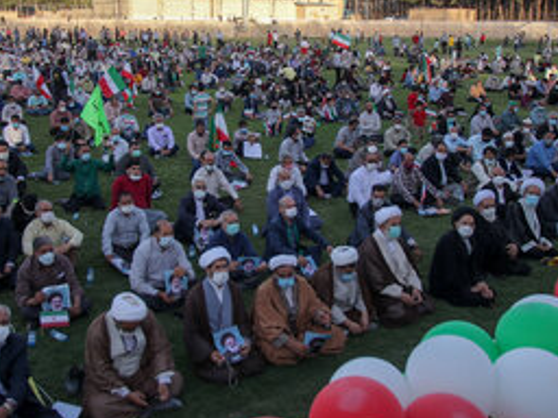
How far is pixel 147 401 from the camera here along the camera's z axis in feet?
15.7

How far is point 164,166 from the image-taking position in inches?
508

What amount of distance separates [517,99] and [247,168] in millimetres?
12569

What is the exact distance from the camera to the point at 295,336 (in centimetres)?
573

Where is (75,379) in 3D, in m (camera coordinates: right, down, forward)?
(-1.73, 1.43, 5.12)

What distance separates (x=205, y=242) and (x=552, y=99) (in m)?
18.0

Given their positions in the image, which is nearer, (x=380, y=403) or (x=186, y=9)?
(x=380, y=403)

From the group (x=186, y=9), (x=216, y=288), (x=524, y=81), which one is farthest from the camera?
(x=186, y=9)

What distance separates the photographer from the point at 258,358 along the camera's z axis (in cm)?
554

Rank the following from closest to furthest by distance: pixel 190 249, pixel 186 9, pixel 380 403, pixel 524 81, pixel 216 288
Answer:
pixel 380 403
pixel 216 288
pixel 190 249
pixel 524 81
pixel 186 9

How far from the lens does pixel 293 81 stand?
21.3 m

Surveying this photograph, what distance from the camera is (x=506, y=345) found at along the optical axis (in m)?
4.14

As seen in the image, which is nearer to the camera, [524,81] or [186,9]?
[524,81]

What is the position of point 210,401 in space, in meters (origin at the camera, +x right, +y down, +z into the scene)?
(-0.58, 1.57, 5.07)

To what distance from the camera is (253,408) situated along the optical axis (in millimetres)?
5002

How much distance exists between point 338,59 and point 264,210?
15247 mm

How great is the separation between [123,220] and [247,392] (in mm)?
3216

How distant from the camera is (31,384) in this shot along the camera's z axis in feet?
17.2

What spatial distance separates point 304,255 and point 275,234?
0.51 metres

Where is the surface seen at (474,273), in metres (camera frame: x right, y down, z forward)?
(2.17, 0.71, 7.10)

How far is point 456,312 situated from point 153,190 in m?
5.82

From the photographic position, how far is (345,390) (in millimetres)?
3168

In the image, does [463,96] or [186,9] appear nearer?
[463,96]
